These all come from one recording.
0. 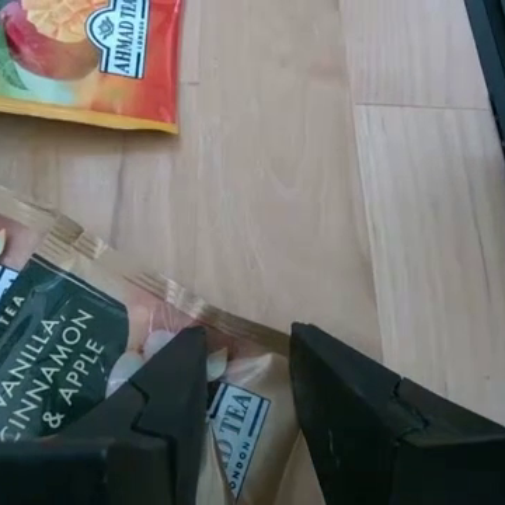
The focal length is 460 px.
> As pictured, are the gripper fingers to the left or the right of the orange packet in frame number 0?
right
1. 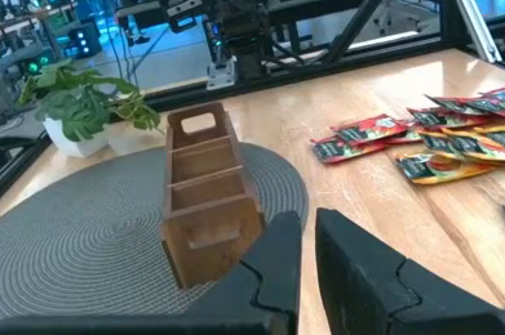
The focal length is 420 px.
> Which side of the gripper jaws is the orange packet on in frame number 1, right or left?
right
